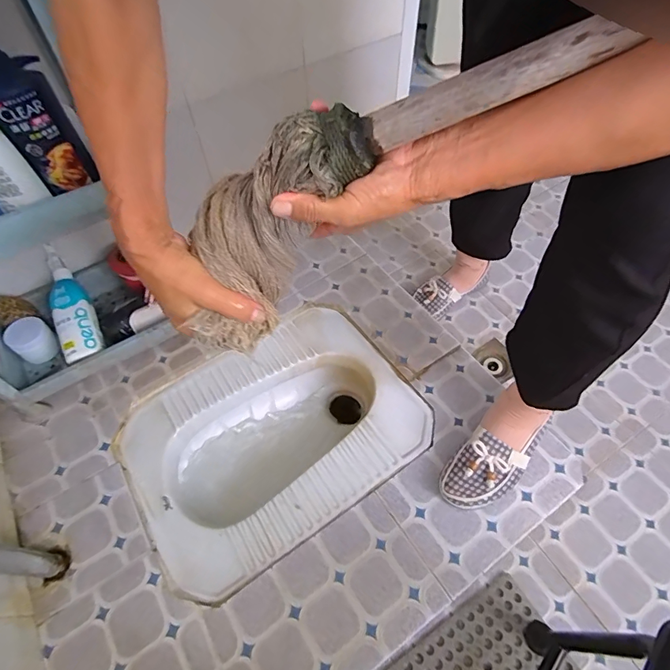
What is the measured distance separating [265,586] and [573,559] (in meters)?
0.511

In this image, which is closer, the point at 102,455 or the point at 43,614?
the point at 43,614

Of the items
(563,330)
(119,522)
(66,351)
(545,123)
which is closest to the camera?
(545,123)

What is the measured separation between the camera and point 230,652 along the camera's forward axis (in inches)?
22.19

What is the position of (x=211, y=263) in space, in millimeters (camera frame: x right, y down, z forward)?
(-109, -63, 367)

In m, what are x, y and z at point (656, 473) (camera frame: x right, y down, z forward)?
(0.598, 0.257, 0.774)

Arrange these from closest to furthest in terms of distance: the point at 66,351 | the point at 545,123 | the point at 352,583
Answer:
the point at 545,123, the point at 352,583, the point at 66,351

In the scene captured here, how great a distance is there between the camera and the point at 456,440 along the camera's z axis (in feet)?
2.312

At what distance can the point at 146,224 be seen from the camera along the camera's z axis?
0.346m

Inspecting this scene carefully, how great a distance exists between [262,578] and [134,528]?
22.2 cm

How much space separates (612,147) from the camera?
26.5cm

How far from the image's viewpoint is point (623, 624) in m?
0.658

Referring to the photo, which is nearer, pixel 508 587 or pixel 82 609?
pixel 82 609

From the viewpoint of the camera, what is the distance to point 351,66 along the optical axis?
0.925m

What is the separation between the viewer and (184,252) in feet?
1.194

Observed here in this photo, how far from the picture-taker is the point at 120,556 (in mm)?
635

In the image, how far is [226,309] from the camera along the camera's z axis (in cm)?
37.7

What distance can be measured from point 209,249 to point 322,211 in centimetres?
11.0

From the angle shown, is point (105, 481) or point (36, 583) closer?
point (36, 583)

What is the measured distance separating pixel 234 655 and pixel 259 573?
9.9 cm

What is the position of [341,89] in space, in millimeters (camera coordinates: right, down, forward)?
(15, -558, 946)

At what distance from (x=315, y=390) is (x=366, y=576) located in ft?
1.252

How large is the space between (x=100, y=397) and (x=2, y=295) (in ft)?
0.956
